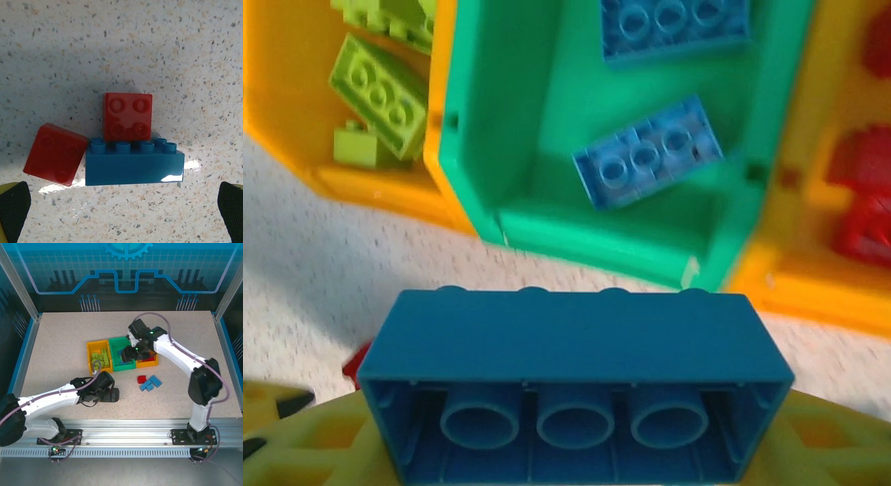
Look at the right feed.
Query: From the wrist camera view, how far is the blue brick at (x=576, y=373) from the fingertips?
Result: The straight-line distance between the gripper tips and the blue brick at (x=576, y=373) is 3.9 centimetres.
